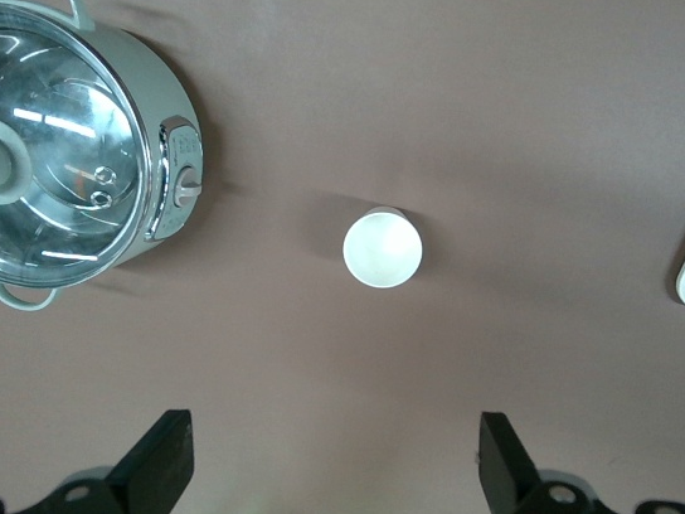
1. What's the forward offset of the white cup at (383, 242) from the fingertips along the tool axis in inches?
12.7
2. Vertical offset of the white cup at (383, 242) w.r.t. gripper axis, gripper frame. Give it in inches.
up by 1.8
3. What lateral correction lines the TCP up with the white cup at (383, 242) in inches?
right by 1.0
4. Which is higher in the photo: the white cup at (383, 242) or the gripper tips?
the white cup at (383, 242)
